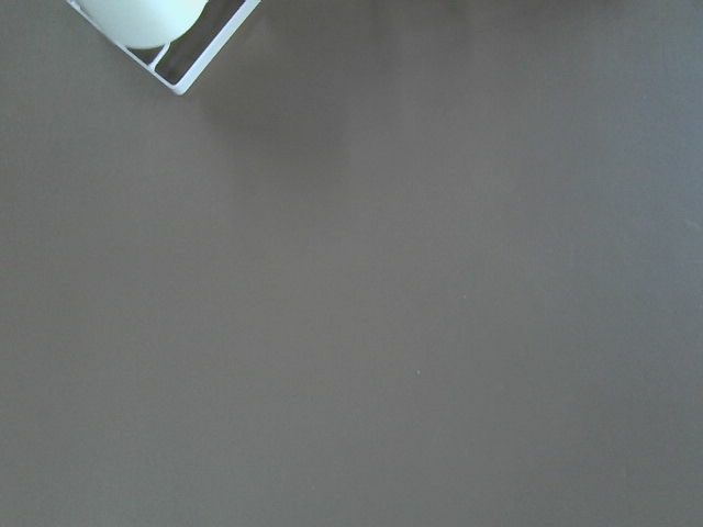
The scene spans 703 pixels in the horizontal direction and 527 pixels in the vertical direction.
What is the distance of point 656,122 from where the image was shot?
1.224ft

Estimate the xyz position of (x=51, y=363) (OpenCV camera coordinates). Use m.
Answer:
(-0.224, 0.073, 0.380)

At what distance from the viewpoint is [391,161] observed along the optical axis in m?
0.38

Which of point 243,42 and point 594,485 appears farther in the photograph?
point 243,42

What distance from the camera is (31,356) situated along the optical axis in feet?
1.25

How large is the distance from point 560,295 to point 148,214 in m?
0.31

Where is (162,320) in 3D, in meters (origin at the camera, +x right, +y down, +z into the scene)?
(-0.140, 0.040, 0.377)

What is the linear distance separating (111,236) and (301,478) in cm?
22.8

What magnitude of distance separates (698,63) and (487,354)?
26.5 cm

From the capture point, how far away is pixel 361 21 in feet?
1.28

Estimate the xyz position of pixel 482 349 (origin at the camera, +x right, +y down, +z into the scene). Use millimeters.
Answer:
(94, 60, 369)

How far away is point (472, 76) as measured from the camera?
385mm

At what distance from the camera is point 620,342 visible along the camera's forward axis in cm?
36.6

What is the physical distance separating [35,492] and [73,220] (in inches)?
7.99

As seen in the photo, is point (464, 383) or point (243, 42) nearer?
point (464, 383)

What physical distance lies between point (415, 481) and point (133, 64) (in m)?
0.38

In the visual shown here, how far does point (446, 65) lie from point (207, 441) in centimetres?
33.2

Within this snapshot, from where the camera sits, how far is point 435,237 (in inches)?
14.86

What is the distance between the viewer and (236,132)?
39.0 cm

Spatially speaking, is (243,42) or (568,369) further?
(243,42)

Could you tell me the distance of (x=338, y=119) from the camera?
38.8 cm
